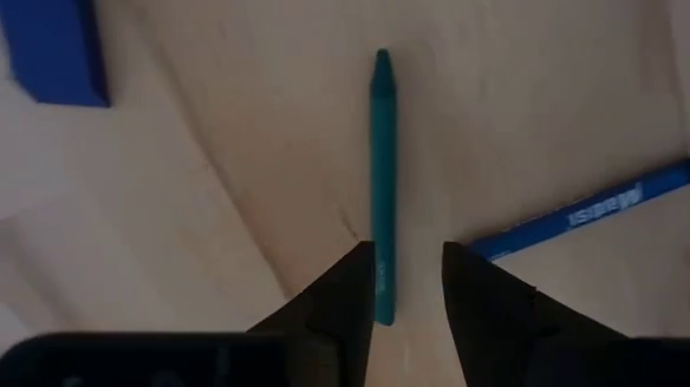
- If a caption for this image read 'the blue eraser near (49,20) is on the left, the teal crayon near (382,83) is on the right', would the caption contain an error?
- No.
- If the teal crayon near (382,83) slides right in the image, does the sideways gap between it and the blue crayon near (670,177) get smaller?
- Yes.
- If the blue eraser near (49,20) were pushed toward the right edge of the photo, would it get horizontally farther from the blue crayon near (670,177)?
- No.
